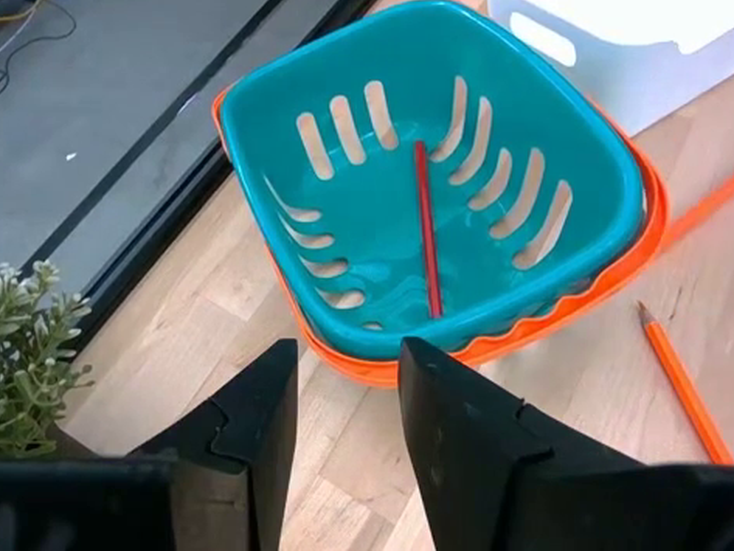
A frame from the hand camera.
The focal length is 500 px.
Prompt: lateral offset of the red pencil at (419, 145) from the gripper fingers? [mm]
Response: Around 73 millimetres to the right.

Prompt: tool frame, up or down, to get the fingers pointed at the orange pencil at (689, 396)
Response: Move the gripper down.

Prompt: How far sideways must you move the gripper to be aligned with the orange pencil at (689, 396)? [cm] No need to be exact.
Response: From here, 18 centimetres to the right.

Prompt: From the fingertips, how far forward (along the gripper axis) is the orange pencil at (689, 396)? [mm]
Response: Approx. 113 millimetres.

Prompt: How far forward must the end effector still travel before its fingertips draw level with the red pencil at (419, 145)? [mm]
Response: 285 millimetres or so.

